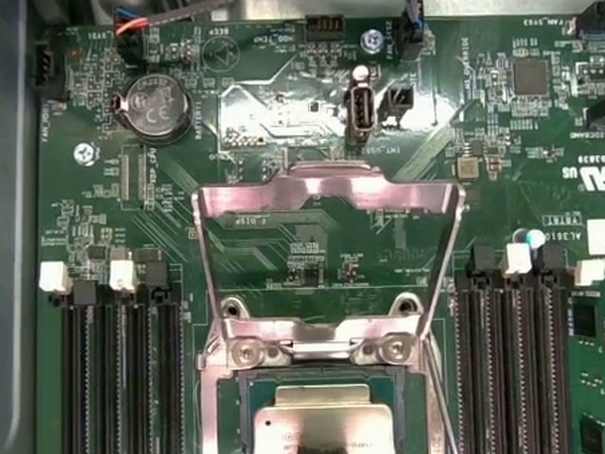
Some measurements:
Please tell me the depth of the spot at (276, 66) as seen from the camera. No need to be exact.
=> The camera is 7 in from the spot at (276, 66).
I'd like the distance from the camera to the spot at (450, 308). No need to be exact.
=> About 7 in from the camera.
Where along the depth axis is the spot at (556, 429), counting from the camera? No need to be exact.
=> Close to 6 in.
